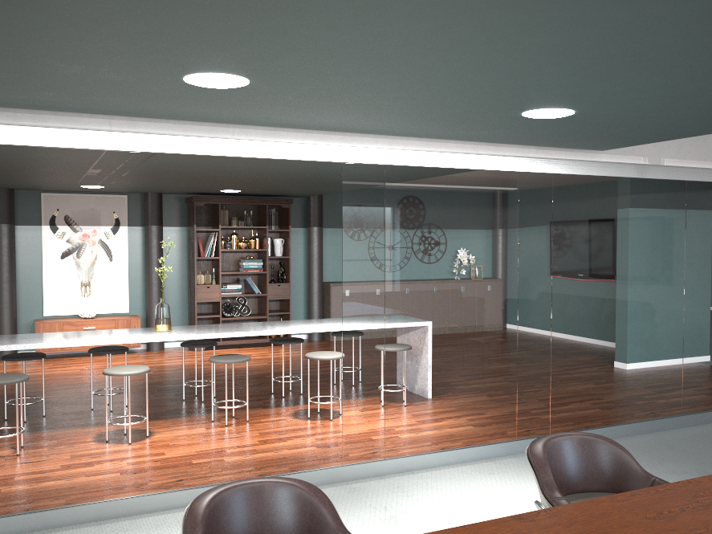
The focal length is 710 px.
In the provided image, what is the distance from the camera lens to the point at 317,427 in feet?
17.8

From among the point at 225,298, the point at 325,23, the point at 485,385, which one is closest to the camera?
the point at 325,23

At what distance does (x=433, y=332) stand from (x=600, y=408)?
1.52 m

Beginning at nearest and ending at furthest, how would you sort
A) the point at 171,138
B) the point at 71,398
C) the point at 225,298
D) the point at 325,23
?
the point at 325,23 < the point at 171,138 < the point at 71,398 < the point at 225,298

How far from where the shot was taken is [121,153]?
199 inches

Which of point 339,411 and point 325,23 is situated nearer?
point 325,23

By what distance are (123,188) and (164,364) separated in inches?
83.6

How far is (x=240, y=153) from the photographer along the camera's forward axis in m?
3.88

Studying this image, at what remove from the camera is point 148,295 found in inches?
362

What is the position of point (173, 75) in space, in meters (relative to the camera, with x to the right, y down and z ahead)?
(-0.67, -0.71, 2.64)

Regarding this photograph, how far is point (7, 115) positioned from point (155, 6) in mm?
1839

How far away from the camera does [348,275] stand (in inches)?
165

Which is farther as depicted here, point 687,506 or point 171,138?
point 171,138

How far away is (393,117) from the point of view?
11.6 feet

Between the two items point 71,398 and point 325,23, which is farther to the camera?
point 71,398

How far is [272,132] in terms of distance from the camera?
152 inches

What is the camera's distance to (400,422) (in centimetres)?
436

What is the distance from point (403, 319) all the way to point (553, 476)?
2.10 meters

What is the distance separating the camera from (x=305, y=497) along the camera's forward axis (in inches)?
76.5

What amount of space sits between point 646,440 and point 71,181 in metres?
6.01

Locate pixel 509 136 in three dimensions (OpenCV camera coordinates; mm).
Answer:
(893, -762, 4129)

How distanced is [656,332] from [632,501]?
3.60m

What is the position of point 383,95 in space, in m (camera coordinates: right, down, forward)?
(0.12, -0.72, 3.00)
